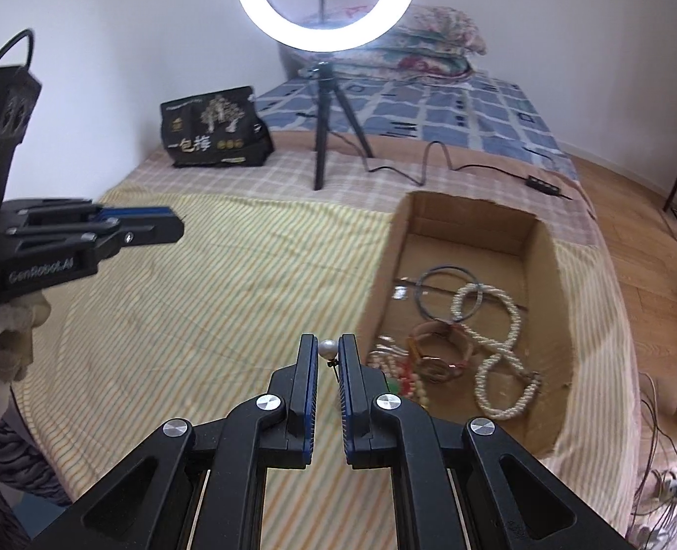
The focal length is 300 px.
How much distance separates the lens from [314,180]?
0.479 metres

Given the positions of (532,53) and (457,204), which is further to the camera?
(532,53)

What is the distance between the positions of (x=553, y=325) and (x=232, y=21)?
43.89 inches

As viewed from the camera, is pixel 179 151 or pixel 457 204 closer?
pixel 457 204

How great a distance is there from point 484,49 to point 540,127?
0.364 meters

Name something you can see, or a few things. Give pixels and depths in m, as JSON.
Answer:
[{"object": "glossy bead", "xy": [327, 348], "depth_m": 0.125}]

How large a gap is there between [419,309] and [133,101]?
2.468 ft

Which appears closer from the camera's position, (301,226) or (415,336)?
(415,336)

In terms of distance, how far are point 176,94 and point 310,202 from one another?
0.591 m

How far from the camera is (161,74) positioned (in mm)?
553

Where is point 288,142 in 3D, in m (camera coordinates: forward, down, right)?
(0.582, -0.274, -0.101)

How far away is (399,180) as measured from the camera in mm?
460

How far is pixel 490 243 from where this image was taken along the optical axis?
33.3 cm

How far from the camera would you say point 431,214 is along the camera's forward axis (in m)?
0.342

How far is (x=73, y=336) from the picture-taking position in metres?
0.291

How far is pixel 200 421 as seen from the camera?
9.21 inches

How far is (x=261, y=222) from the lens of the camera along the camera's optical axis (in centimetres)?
40.5

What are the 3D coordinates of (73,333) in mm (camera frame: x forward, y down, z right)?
(293, 85, -363)
